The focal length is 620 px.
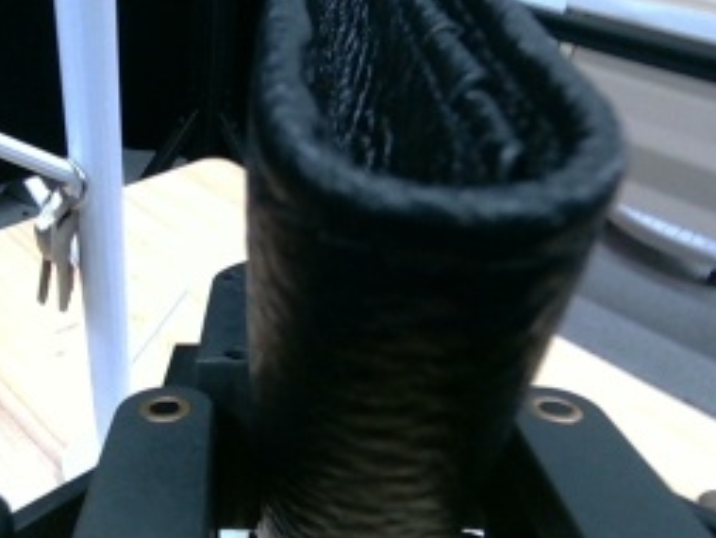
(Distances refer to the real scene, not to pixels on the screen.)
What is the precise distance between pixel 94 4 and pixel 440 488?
192 mm

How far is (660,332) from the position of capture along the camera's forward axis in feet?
5.366

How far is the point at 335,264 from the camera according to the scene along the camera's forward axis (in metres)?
0.045

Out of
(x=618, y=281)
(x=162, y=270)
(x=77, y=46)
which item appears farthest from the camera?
(x=618, y=281)

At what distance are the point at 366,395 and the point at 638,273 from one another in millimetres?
1978

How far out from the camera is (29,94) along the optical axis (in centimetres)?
118.6

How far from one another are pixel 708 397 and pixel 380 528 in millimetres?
1601

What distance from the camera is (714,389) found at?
1.483 meters

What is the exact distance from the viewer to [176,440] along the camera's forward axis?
0.067 metres

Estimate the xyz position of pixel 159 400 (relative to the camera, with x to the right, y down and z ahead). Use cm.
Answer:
(-2.5, 1.6, 7.4)

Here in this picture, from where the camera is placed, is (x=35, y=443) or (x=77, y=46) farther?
(x=35, y=443)

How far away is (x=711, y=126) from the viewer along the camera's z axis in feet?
4.386

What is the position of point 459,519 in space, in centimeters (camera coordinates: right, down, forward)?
(1.1, 2.8, 7.0)

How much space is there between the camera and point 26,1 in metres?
1.103

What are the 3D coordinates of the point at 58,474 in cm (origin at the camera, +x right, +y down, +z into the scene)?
(-16.9, 11.6, 32.6)

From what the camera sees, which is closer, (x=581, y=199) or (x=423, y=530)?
(x=581, y=199)

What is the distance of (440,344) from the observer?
0.048 meters

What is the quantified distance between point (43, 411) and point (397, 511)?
0.362 meters

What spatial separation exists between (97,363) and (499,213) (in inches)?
10.61

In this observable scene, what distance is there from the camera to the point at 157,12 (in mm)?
1351

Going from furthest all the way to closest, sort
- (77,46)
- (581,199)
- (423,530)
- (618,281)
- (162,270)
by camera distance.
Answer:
(618,281), (162,270), (77,46), (423,530), (581,199)

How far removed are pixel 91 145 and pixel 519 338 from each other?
20.6 cm

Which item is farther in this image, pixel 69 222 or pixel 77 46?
pixel 69 222
